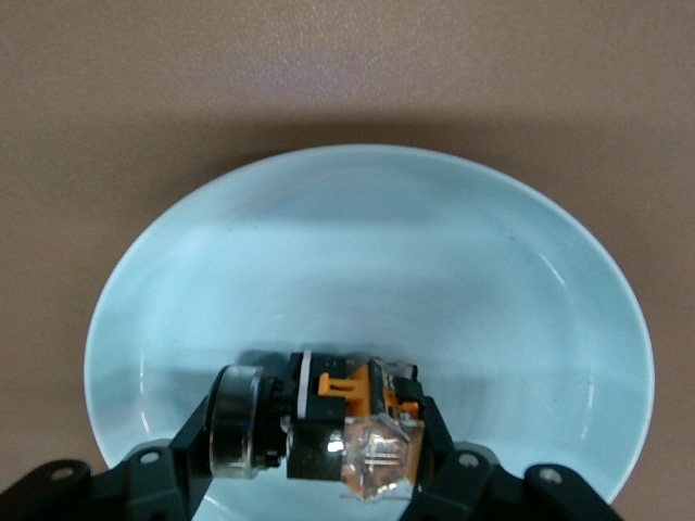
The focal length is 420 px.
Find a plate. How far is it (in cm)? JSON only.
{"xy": [420, 257], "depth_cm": 13.6}
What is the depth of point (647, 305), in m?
0.14
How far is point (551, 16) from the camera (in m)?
0.11
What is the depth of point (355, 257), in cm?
13.7
